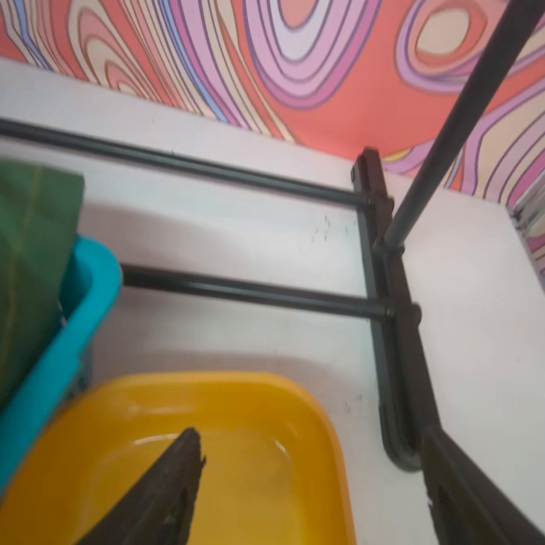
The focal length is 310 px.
Input: To grab the yellow tray at <271, 494>, do I steer left or right? Return JSON.
Output: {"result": "left"}
Input: Distance from the jaw tips to the yellow tray at <271, 494> along the approach axis, in meters? Return JSON.
Output: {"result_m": 0.060}
Input: on the wrist cam picture how far up or down is the yellow tray at <271, 494> from where the fingers aim
Use meters. Return JSON. Use signs: + is up.
Output: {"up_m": -0.131}
